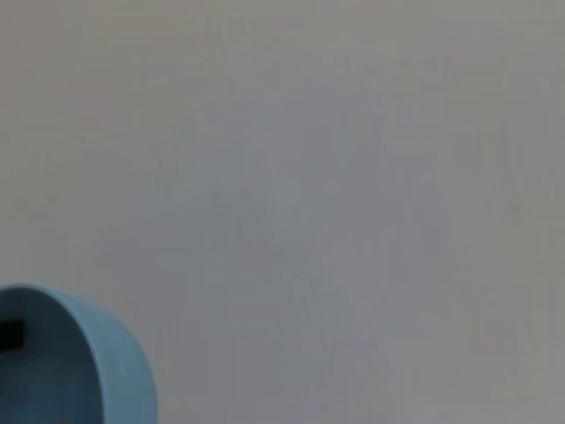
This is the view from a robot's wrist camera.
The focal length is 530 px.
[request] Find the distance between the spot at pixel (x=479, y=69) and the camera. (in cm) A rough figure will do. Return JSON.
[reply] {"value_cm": 44}
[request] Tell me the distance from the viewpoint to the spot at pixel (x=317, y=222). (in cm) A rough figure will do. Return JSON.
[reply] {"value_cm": 46}
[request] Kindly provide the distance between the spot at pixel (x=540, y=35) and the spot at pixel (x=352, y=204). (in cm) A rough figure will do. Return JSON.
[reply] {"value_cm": 20}
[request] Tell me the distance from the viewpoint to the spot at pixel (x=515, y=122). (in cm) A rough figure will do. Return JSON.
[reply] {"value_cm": 43}
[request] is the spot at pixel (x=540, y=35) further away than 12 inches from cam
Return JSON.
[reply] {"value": true}
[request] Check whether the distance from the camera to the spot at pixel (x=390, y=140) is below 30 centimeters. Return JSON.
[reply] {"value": false}
